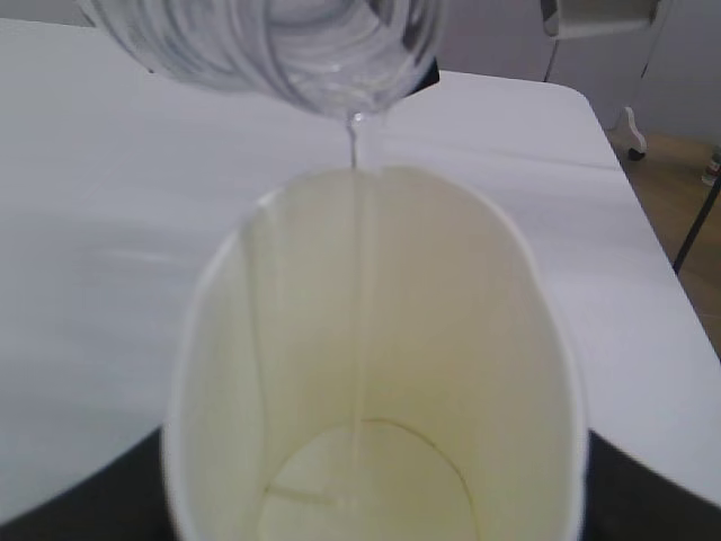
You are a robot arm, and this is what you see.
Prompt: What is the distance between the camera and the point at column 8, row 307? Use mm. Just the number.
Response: 249

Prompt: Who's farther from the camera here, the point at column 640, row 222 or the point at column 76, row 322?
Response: point at column 640, row 222

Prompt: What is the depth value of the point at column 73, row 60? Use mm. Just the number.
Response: 467

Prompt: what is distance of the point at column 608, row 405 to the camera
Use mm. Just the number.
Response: 237

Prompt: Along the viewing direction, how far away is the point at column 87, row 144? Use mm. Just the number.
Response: 365

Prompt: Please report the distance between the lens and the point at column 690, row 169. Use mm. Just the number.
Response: 1918

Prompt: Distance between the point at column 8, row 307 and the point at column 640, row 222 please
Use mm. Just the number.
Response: 352

